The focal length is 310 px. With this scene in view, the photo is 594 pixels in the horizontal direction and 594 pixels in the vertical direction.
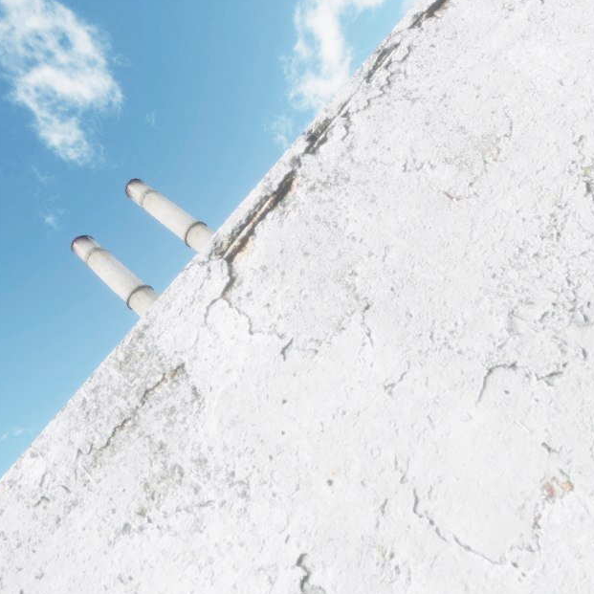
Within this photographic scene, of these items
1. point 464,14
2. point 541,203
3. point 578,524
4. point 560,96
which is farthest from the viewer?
point 464,14

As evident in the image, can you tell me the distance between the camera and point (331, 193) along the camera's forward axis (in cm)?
206

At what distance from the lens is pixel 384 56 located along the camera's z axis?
233 cm

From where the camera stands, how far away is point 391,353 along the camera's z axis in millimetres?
1698

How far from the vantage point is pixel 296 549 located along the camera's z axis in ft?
4.93

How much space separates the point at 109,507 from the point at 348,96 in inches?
121

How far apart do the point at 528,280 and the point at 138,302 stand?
1042 inches

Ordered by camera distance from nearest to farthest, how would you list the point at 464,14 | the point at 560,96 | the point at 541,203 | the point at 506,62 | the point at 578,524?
the point at 578,524, the point at 541,203, the point at 560,96, the point at 506,62, the point at 464,14

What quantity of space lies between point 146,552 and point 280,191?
225 centimetres

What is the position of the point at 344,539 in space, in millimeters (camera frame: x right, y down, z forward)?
(233, 1187, 1481)

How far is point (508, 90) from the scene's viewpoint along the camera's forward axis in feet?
6.77

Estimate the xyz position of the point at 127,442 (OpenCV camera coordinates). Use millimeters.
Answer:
(-998, 857, 1802)

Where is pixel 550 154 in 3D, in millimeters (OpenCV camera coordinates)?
(1560, -877, 1882)

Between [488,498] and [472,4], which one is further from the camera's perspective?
[472,4]

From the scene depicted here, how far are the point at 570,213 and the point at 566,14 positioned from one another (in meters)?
1.59

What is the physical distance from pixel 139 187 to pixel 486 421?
32265 mm

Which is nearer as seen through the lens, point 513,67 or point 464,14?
point 513,67

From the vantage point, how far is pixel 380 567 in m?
1.43

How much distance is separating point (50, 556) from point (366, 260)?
2453 mm

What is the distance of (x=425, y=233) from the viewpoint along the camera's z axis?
6.13 feet

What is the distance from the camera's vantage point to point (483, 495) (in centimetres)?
144

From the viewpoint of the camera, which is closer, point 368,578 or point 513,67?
point 368,578

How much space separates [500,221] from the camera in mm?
1812
